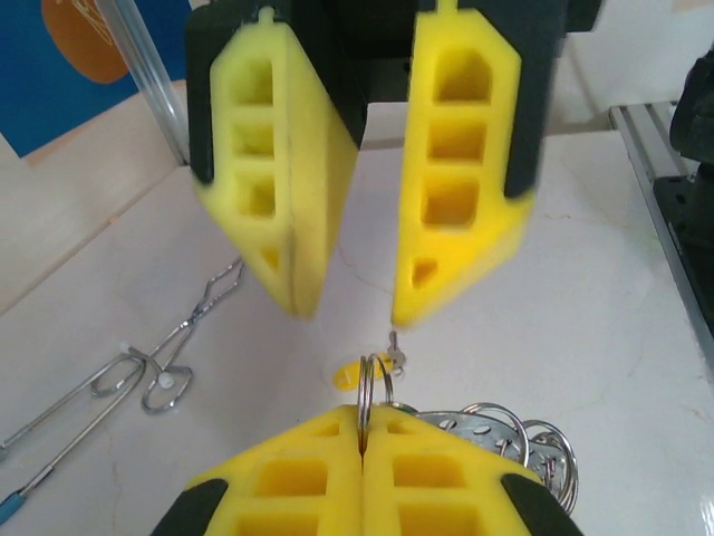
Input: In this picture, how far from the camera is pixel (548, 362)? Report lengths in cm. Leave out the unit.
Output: 31.1
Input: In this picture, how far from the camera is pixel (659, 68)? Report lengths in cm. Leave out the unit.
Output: 56.0
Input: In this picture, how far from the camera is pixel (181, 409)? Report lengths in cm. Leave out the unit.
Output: 35.0
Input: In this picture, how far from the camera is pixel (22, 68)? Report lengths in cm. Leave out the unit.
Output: 58.2
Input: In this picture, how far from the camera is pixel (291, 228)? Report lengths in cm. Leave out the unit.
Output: 9.6
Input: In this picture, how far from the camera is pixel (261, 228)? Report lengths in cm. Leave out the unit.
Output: 9.7
